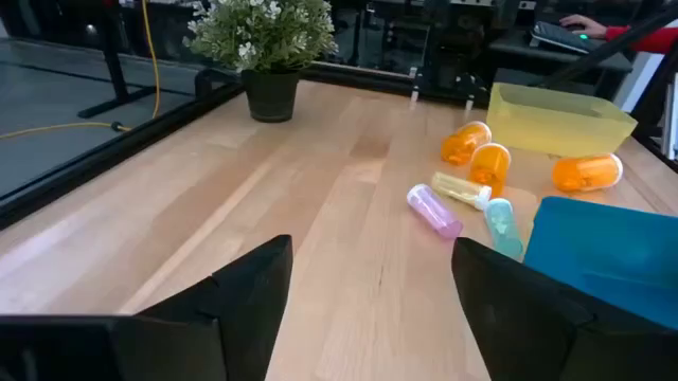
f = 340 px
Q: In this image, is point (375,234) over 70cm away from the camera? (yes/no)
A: No
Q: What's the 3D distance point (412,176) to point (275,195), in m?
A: 0.172
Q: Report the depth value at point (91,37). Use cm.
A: 326.0
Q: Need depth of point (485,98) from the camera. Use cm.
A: 66.9
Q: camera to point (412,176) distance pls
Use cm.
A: 42.8
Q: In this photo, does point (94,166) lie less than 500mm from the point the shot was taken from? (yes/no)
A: Yes
